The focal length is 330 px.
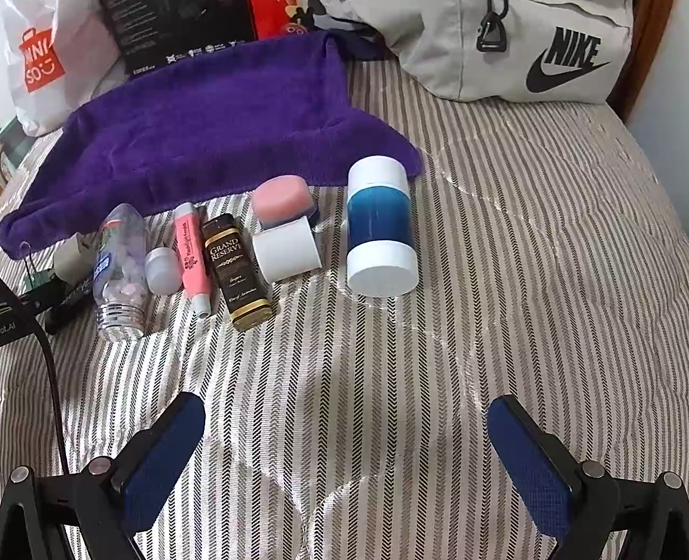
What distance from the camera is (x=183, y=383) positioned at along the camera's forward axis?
0.526 ft

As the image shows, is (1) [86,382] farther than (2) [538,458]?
Yes

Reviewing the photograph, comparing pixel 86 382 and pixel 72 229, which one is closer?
pixel 86 382

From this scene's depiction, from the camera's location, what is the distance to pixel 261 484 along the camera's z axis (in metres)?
0.136

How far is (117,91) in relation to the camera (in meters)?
0.292

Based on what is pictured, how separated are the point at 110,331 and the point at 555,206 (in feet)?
1.017

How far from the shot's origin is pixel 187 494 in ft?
0.429

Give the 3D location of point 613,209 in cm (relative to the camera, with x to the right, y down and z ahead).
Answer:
(22.5, -6.3, 20.7)

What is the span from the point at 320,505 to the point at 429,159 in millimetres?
232

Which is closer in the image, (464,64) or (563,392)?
(563,392)

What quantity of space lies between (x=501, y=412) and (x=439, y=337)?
74 mm

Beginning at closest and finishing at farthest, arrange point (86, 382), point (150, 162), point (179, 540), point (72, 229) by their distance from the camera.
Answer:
point (179, 540) < point (86, 382) < point (72, 229) < point (150, 162)

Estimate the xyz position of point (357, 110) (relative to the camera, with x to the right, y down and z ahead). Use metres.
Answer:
(0.008, -0.112, 0.200)

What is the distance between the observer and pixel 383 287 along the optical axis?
0.168 metres

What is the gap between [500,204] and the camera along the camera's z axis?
8.17 inches

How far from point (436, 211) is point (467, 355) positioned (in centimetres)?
9.4

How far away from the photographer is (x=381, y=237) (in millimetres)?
159

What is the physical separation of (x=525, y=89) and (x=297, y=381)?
1.020 ft

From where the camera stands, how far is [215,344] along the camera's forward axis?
17.1 centimetres

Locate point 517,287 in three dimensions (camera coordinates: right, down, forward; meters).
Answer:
(0.102, 0.003, 0.177)

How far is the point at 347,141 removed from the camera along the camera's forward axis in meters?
0.196

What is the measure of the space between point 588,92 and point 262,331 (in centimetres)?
41.7

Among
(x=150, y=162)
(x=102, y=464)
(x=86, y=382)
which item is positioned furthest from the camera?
(x=150, y=162)
